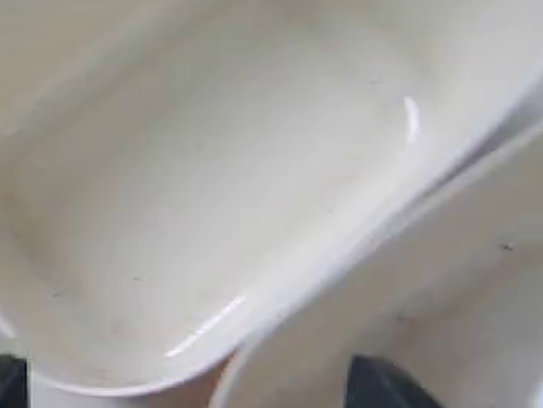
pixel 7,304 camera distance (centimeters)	30.2
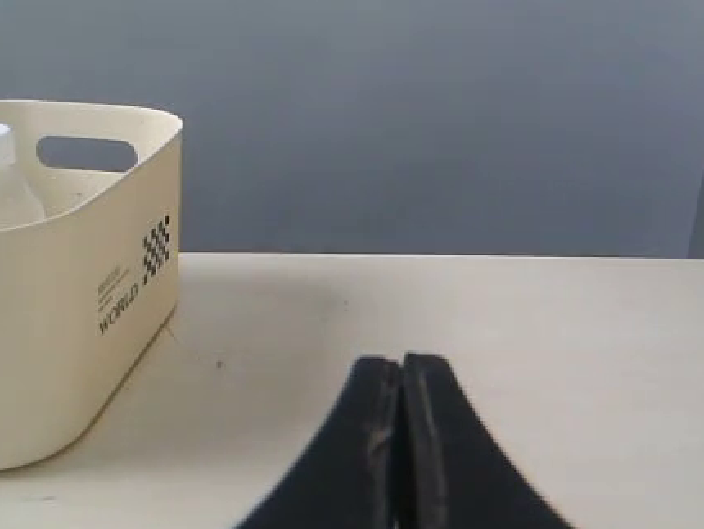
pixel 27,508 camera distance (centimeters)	43.2
